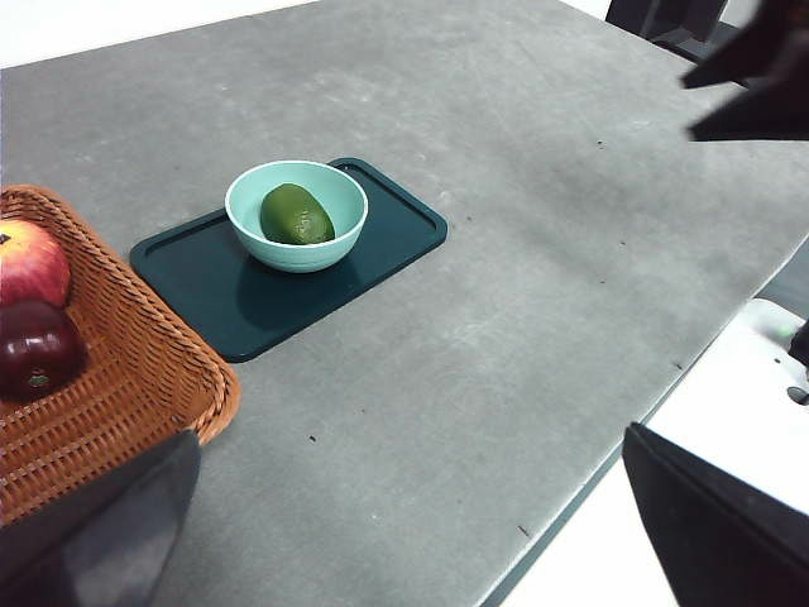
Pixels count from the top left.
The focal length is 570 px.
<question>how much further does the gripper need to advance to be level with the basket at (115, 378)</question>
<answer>About 26.8 centimeters.</answer>
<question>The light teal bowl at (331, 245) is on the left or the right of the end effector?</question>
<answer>Left.</answer>
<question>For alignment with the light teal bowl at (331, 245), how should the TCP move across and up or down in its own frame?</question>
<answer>Left by 7.1 centimeters, down by 5.4 centimeters.</answer>
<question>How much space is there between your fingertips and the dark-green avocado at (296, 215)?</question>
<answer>About 41.0 centimeters.</answer>
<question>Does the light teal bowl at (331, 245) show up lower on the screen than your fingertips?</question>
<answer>No.</answer>
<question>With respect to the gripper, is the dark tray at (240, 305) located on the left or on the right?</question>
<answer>Left.</answer>
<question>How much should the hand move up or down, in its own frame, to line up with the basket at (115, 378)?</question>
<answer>Down by 12.7 centimeters.</answer>
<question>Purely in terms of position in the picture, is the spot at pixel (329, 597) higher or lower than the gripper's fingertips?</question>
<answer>Lower.</answer>
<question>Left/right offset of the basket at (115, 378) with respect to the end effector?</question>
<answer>Left by 21.8 centimeters.</answer>
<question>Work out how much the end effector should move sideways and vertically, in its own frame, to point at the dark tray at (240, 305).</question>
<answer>Left by 14.8 centimeters, down by 10.1 centimeters.</answer>
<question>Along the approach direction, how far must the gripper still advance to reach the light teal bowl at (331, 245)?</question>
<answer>About 37.0 centimeters.</answer>
